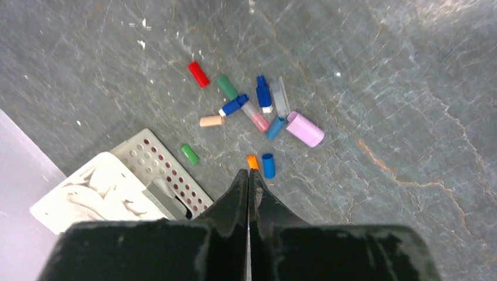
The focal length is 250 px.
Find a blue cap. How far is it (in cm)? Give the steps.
Position in the image: (268, 160)
Edges: (267, 153), (270, 178)
Span in the image = √((270 − 267)² + (178 − 153)²) = 25 px
Physical span ≈ 3.5 cm
Depth = focal length × physical span / span in the image = 250 × 3.5 / 25 = 35.0 cm
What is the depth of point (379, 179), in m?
0.30
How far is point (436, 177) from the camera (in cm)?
28.3
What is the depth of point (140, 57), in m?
0.31
